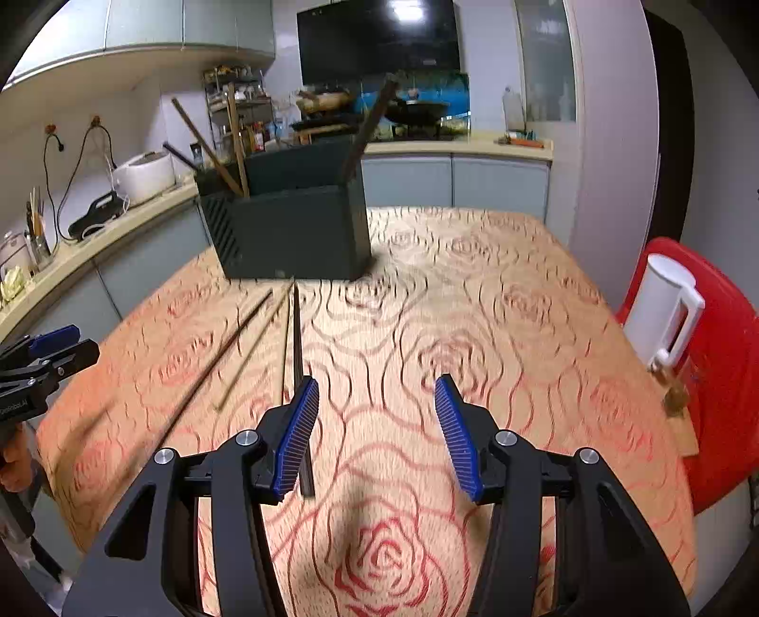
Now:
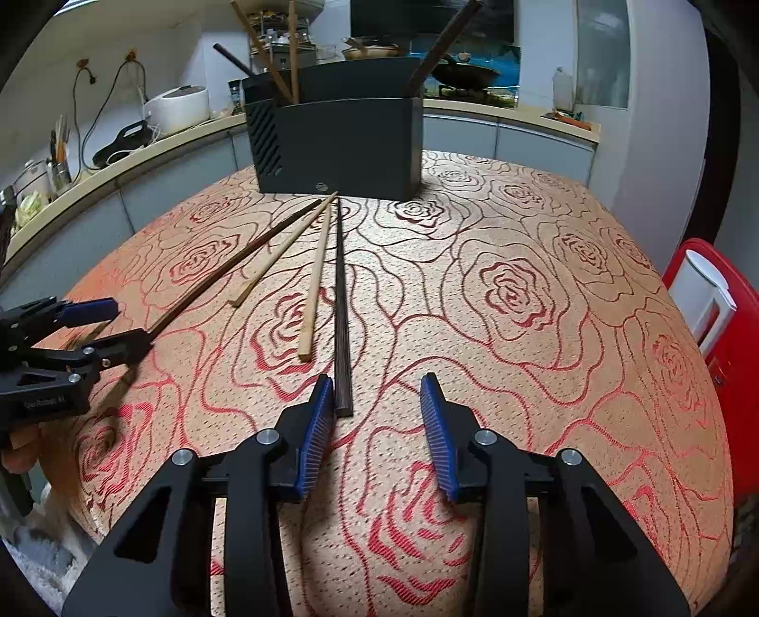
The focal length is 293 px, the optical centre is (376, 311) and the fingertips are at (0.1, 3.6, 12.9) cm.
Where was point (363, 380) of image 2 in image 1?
[321, 468]
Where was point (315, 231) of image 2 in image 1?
[276, 327]
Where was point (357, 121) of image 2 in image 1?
[300, 213]
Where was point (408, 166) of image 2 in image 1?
[352, 249]
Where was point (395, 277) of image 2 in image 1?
[344, 371]
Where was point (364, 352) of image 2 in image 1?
[320, 445]
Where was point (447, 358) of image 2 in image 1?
[386, 444]
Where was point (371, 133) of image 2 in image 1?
[314, 223]
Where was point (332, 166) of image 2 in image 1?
[285, 254]
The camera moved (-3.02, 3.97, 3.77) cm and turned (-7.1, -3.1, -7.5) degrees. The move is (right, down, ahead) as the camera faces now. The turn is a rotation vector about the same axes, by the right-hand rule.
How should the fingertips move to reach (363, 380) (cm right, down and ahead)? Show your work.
Match in image 1: (321, 468)
Lens distortion: too large to triangulate
Estimated depth ≈ 13.6 cm
Right of the camera = (x - centre x) * depth / focal length = (363 - 376) * 13.6 / 293 = -0.6 cm
Down from the camera = (y - centre y) * depth / focal length = (380 - 311) * 13.6 / 293 = 3.2 cm
Offset = (right, down, depth) - fingertips = (-0.6, 3.2, 13.6) - (0.1, 3.6, 12.9) = (-0.7, -0.4, 0.7) cm
Between the fingers? maybe
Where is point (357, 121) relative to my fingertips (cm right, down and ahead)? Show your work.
Match in image 1: (300, 213)
Lens distortion: too large to triangulate
Estimated depth ≈ 25.1 cm
Right of the camera ≈ -2.0 cm
Down from the camera ≈ -19.3 cm
Offset = (right, down, depth) - fingertips = (-2.0, -19.3, 25.1) - (0.1, 3.6, 12.9) = (-2.1, -22.9, 12.2) cm
Between the fingers? no
